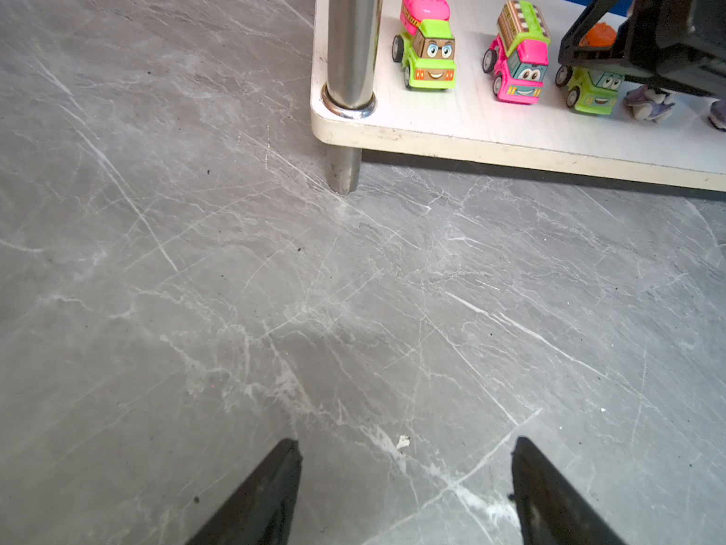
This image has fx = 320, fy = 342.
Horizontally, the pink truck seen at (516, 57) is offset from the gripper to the right.
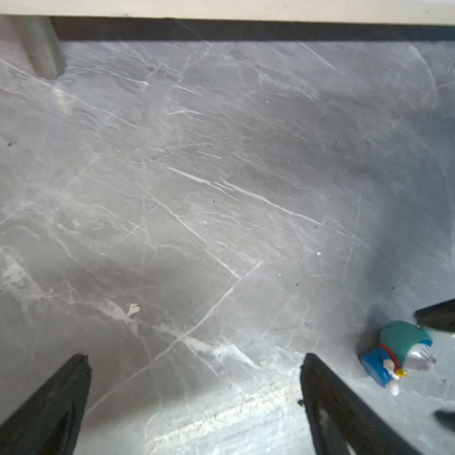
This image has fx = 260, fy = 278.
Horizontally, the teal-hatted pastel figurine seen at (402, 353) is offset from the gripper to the right.
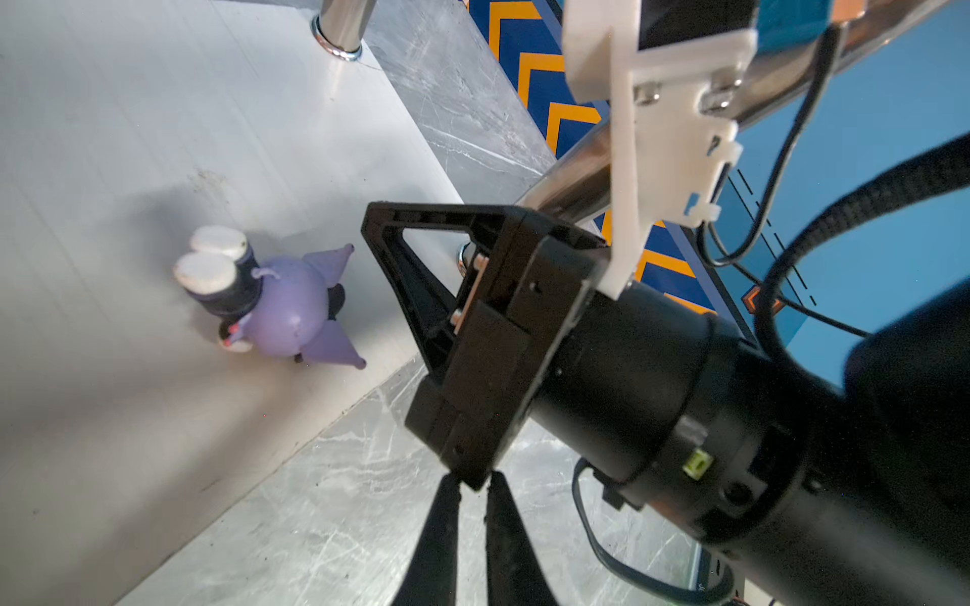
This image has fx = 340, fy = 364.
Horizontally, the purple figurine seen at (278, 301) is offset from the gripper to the left.
